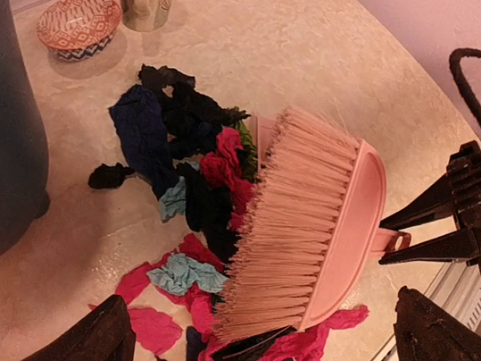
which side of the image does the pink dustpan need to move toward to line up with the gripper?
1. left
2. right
1
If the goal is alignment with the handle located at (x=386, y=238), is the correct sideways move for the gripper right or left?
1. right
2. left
1
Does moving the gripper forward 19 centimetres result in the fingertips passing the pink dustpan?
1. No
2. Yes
2
